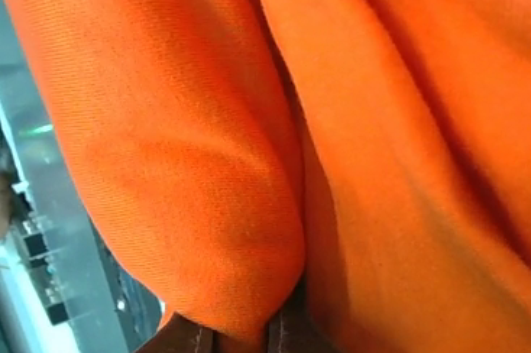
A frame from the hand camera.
measured depth of the orange fabric at pixel (434, 88)	7.5 cm
the orange fabric at pixel (434, 88) sideways distance from gripper	right 2.7 cm
